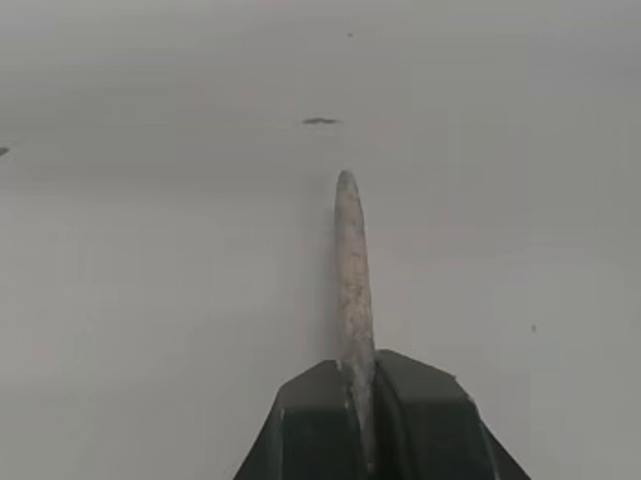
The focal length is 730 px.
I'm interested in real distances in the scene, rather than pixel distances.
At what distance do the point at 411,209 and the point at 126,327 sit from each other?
51mm

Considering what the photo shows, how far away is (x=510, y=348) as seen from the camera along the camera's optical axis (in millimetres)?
110

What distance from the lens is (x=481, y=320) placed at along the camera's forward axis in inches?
4.41

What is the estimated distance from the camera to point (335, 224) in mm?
121

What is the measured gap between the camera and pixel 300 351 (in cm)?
10.9

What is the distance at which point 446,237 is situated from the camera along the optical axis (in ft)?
0.40

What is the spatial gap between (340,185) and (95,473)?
61 mm

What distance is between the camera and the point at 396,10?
0.519 ft

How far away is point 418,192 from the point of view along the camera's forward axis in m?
0.13

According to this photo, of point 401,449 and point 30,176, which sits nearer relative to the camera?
point 401,449

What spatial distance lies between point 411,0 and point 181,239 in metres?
0.08

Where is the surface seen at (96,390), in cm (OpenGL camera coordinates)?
(-3.4, -2.3, -10.6)

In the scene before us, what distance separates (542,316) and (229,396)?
0.162ft

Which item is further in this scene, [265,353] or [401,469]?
[265,353]

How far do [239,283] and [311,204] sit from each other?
2.0 centimetres

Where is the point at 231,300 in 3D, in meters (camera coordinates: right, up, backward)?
(-0.014, -0.010, -0.114)

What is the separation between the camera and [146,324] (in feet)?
0.37

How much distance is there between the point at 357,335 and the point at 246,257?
0.092 ft

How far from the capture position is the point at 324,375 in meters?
0.09

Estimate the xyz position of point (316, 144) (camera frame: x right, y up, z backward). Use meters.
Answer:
(-0.001, 0.017, -0.134)
